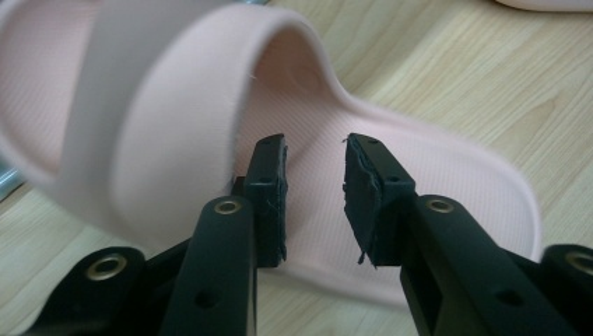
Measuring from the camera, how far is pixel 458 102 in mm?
182

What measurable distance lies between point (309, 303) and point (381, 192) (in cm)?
9.3

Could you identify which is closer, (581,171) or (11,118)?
(11,118)

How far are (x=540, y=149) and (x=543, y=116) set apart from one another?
2.1 cm

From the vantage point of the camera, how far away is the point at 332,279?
15.4cm

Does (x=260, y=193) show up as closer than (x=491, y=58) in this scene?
Yes

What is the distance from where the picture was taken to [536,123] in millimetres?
183

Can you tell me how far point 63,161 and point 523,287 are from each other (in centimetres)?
18.2

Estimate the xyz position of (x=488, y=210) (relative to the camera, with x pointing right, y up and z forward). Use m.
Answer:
(0.106, -0.023, 0.166)

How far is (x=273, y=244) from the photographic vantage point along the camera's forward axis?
3.26 inches

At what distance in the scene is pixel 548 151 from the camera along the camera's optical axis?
0.587ft

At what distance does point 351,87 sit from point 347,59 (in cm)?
1.9

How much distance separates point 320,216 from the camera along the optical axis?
16.0 cm

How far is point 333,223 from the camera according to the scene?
16.0 cm

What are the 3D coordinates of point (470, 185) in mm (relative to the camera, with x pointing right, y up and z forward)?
(97, -10, 169)

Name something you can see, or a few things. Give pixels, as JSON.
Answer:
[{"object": "footbed", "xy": [420, 182]}]

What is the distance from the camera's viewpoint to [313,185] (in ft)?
0.536
